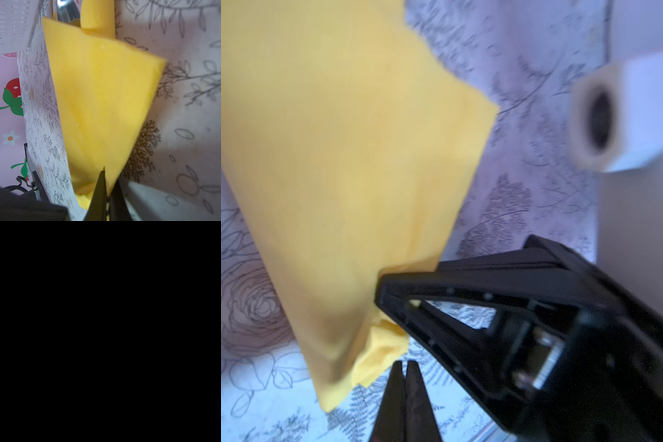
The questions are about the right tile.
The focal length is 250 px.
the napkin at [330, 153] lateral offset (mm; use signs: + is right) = -24
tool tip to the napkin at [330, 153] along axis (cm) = 2.4
